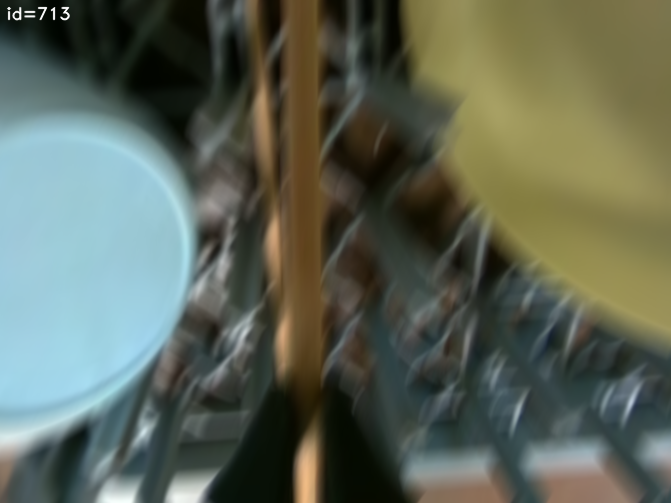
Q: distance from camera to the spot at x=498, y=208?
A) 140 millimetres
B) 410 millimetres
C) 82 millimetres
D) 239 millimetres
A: A) 140 millimetres
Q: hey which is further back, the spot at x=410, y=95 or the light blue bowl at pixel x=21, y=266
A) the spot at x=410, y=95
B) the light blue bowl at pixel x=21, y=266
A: A) the spot at x=410, y=95
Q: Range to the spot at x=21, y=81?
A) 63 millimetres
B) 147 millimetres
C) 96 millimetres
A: C) 96 millimetres
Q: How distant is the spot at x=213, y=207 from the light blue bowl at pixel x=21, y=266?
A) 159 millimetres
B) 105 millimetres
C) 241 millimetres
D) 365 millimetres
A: B) 105 millimetres
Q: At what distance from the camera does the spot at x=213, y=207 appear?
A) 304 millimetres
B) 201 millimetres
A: B) 201 millimetres
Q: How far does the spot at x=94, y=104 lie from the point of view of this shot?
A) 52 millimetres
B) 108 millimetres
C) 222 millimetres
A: B) 108 millimetres
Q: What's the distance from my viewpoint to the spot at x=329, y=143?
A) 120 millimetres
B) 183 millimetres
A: B) 183 millimetres
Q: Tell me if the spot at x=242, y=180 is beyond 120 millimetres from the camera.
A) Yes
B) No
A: A) Yes
